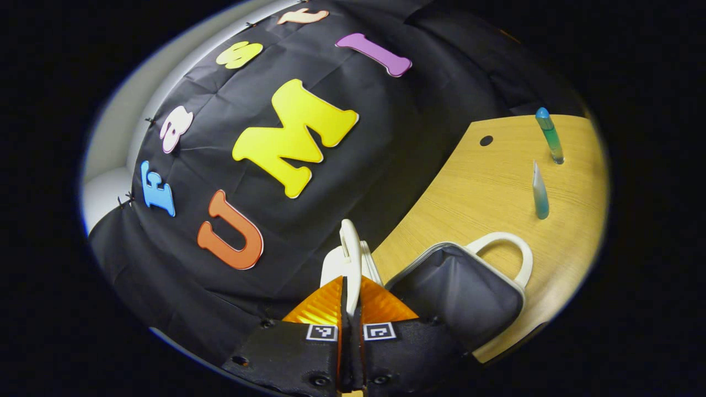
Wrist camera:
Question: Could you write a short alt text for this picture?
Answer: A fisheye view from a gripper shows colourful letters on black cloth beside a wooden surface.

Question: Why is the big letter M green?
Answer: The big letter M is actually yellow, not green.

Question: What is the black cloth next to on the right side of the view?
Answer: The black cloth is next to a light wooden surface.

Question: Which of the surface at (x=241, y=233) and the surface at (x=249, y=122) is at the greater distance from the camera?
Answer: The surface at (x=241, y=233) is more distant.

Question: Where along the depth axis is the surface at (x=413, y=74), counting from the camera? (Unit: mm)
Answer: Close to 456 mm.

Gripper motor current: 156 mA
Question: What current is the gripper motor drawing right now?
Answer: 156 mA

Question: I'd like the distance from the camera to the wooden table at pixel (x=485, y=182). (Unit: mm)
Answer: Its depth is about 371 mm.

Question: how far is the surface at (x=413, y=74) from the wooden table at pixel (x=485, y=182) in real life
(Unit: mm)
Answer: It's about 502 mm.

